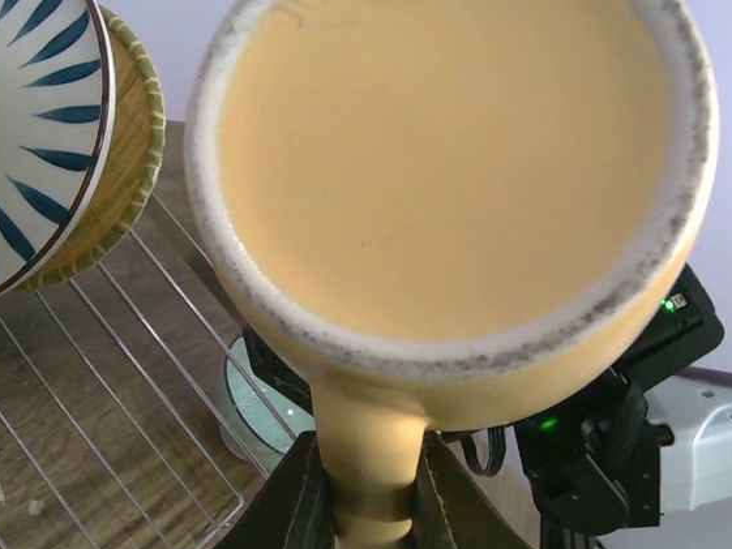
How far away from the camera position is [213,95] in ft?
0.24

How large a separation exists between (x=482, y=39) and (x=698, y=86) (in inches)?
1.17

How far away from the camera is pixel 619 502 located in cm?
25.0

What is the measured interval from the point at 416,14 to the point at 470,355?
5.0 cm

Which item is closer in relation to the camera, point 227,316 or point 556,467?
point 556,467

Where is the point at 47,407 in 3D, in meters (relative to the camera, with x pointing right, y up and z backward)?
(-0.189, -0.079, -0.300)

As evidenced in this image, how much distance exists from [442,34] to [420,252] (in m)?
0.03

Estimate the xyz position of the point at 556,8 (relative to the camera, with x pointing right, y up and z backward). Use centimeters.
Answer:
(2.7, 3.8, -7.3)

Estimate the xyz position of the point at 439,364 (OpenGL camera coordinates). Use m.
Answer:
(0.009, -0.011, -0.064)

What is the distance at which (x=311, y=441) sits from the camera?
80mm

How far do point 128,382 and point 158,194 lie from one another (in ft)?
0.81

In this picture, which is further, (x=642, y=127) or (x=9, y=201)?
(x=9, y=201)

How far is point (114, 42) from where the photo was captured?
29.0cm

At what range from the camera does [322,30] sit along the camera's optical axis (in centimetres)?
7.5

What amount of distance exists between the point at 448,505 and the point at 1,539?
10.88 inches

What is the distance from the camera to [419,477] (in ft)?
0.23

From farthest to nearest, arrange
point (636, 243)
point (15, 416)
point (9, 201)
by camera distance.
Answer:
1. point (15, 416)
2. point (9, 201)
3. point (636, 243)

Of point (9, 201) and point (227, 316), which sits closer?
point (9, 201)

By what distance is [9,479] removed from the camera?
0.26 meters

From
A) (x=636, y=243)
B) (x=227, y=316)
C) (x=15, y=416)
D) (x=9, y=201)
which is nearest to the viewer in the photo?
(x=636, y=243)

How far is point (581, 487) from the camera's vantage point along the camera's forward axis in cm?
25.0

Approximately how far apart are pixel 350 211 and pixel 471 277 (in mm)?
18

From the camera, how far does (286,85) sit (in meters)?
0.07
